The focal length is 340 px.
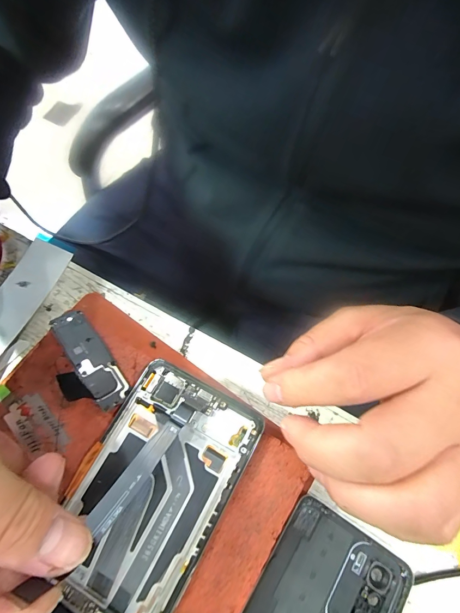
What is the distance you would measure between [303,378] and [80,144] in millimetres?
478

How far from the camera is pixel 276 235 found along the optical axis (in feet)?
0.96

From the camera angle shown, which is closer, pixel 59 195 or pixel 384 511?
pixel 384 511

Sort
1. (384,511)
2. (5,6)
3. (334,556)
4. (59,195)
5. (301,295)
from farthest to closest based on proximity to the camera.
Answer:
(59,195)
(301,295)
(5,6)
(334,556)
(384,511)

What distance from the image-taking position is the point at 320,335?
0.18 meters

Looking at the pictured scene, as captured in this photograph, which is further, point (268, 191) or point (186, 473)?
point (268, 191)

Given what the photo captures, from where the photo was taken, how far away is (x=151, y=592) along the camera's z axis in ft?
0.52

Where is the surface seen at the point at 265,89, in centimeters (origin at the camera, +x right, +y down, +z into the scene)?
(1.9, -11.3, 17.9)

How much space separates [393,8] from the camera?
141 millimetres

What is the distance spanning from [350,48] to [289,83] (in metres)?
0.03

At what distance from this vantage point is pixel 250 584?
0.534 ft

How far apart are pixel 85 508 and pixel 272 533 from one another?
9.8 cm

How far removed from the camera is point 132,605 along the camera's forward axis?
0.16 meters

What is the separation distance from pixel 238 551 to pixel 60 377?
13.1 centimetres

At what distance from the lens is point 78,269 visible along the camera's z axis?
0.876ft

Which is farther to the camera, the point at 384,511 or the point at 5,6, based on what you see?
the point at 5,6

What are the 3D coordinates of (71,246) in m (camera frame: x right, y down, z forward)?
(-0.211, -0.080, 0.458)

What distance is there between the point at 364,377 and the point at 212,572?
0.13 metres

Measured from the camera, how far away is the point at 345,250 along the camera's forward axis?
27.8 cm

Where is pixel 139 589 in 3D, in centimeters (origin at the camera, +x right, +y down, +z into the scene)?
(-4.4, 13.8, 16.0)

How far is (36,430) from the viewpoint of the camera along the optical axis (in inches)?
7.54

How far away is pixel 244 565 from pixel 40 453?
0.12 meters

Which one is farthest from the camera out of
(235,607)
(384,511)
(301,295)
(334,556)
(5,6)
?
(301,295)
